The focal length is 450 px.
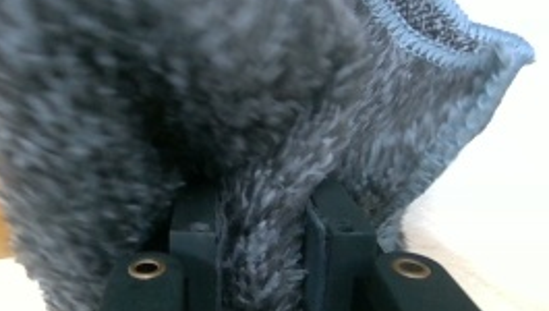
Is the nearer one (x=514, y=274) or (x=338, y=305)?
(x=338, y=305)

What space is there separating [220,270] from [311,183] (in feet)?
0.08

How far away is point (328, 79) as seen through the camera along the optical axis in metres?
0.09

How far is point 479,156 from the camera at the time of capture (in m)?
0.15

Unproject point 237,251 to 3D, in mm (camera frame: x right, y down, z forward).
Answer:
(-7, 18, 82)

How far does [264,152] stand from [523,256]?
0.326 feet

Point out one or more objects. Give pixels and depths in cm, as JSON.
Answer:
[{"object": "grey fuzzy cloth", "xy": [212, 52], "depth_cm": 7.7}]

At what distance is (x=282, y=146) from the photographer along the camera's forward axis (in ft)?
0.29

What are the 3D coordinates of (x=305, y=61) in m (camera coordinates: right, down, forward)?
(0.005, -0.017, 0.086)

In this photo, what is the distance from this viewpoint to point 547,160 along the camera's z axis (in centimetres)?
15.2

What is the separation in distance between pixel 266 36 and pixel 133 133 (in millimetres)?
29

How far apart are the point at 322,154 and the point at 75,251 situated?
5.2cm

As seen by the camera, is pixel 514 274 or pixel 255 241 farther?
pixel 514 274

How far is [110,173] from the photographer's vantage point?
80 millimetres

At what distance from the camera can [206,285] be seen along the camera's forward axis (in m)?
0.07

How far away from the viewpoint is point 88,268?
85 mm

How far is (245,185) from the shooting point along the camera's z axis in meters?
0.09

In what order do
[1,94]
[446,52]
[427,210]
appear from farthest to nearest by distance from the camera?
[427,210]
[446,52]
[1,94]
